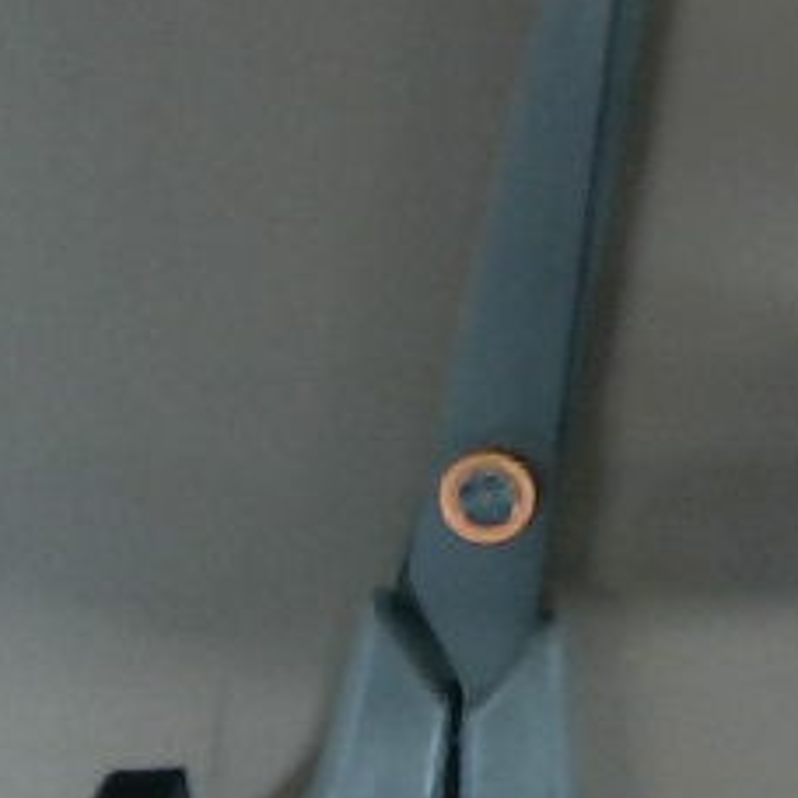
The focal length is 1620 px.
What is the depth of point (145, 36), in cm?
18.0
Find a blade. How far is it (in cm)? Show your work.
Pixel: (477, 593)
Endpoints: (487, 218), (607, 240)
Span in pixels = √((607 − 487)² + (240 − 218)²) = 122 px
Real span ≈ 1.4 cm
Depth = focal length × real span ÷ span in pixels = 1620 × 1.4 ÷ 122 = 18.6 cm
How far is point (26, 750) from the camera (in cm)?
19.8
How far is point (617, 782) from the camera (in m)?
0.198
